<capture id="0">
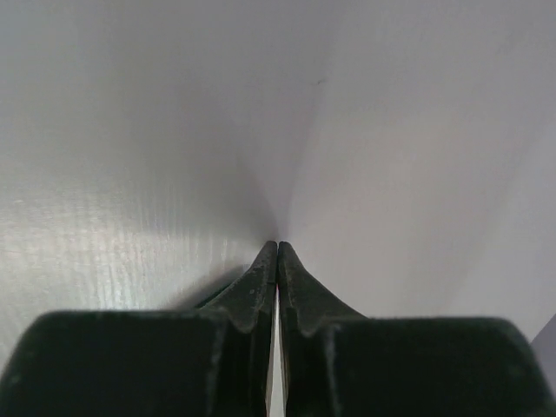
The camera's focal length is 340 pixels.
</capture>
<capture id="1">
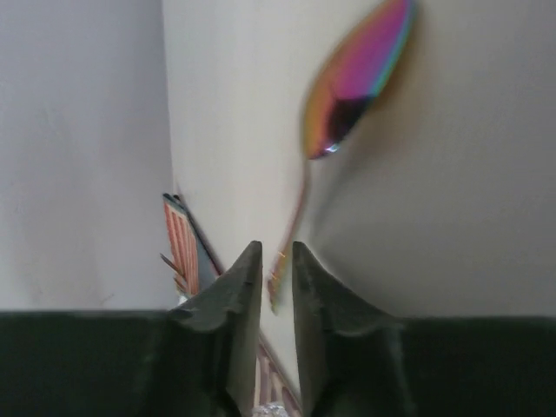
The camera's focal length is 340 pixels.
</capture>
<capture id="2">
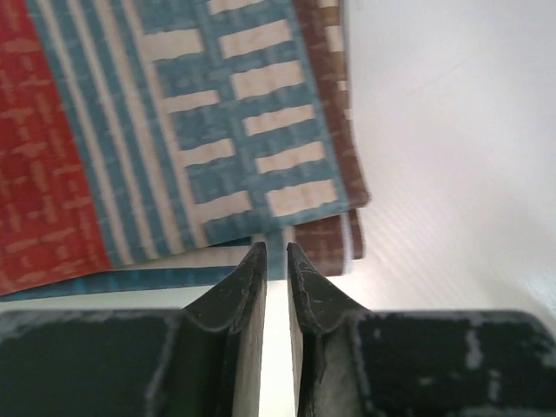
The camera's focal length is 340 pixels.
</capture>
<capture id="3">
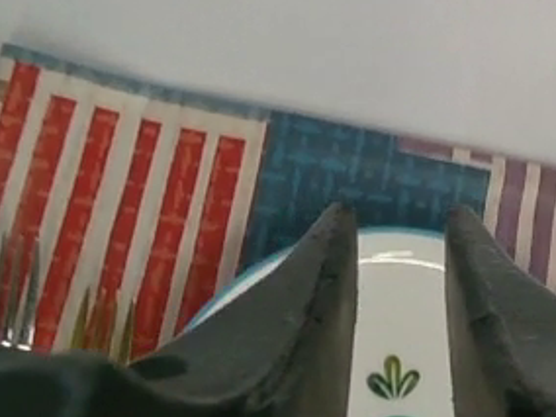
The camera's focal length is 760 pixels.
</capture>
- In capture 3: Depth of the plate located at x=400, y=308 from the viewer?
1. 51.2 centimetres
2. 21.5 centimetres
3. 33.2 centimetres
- 3.
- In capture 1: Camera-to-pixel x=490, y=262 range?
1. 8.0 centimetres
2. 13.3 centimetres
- 1.
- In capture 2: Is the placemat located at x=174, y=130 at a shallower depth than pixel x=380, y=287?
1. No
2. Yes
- 2.
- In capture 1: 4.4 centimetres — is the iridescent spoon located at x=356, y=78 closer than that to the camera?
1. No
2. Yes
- 1.
